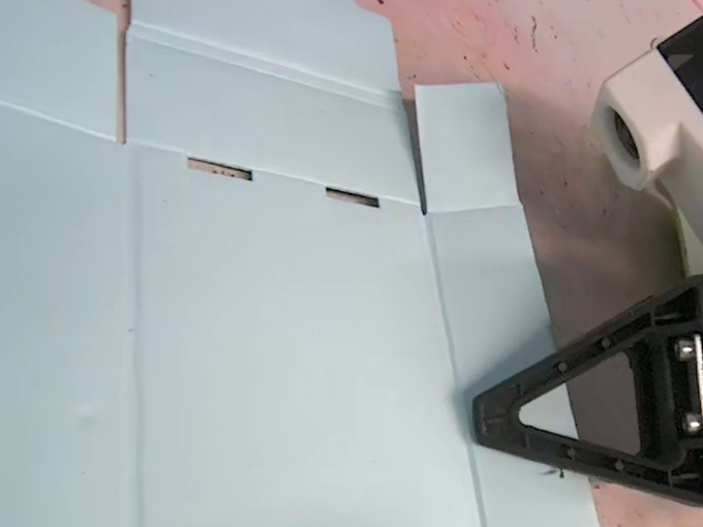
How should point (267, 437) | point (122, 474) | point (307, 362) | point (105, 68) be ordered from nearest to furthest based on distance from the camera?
point (122, 474) < point (267, 437) < point (307, 362) < point (105, 68)

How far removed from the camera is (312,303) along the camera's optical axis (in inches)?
9.36

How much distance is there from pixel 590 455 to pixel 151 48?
0.19 metres

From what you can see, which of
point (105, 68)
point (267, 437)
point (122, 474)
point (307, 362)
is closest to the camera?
point (122, 474)

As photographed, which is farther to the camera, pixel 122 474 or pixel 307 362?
pixel 307 362

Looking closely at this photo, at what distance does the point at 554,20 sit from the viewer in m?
0.44

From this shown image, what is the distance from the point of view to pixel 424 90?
31.3 cm

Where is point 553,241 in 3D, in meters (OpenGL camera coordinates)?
(0.096, 0.008, -0.326)

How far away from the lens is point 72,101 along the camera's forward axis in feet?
0.78

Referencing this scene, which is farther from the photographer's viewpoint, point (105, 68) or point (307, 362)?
point (105, 68)

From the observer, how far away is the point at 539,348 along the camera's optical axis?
267mm

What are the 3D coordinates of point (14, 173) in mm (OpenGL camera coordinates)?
(-88, 19, -215)

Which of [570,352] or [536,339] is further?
[536,339]

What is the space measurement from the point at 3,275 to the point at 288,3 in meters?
0.17

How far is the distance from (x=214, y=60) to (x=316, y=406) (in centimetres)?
12.6

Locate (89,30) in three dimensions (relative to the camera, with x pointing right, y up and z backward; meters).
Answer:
(-0.079, 0.064, -0.256)

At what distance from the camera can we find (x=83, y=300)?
0.20 meters

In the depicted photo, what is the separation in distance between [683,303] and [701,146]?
5.0 cm

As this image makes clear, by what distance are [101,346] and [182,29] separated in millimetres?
124

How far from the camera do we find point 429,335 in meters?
0.25

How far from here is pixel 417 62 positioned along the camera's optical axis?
343mm

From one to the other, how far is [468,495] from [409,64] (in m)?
0.19

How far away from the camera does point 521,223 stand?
11.67 inches
